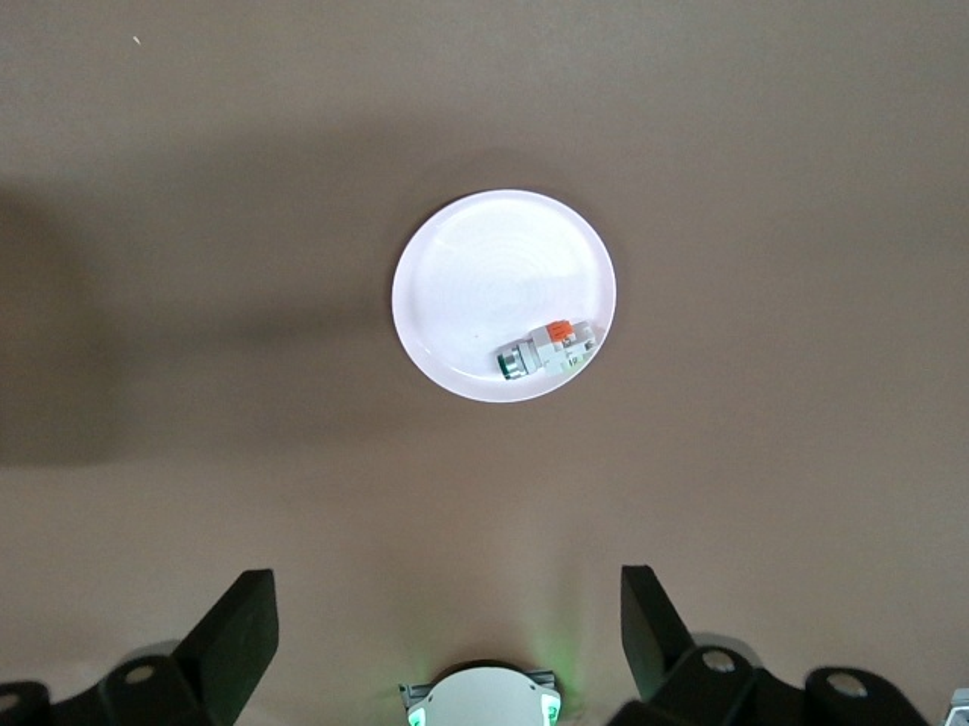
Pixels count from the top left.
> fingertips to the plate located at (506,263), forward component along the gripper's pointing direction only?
33 cm ahead.
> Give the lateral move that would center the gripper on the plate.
Looks like 3 cm to the right.
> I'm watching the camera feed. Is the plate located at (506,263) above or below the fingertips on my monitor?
The plate located at (506,263) appears above the fingertips in the picture.
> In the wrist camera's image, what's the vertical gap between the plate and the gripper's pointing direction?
Should be 11 cm up.
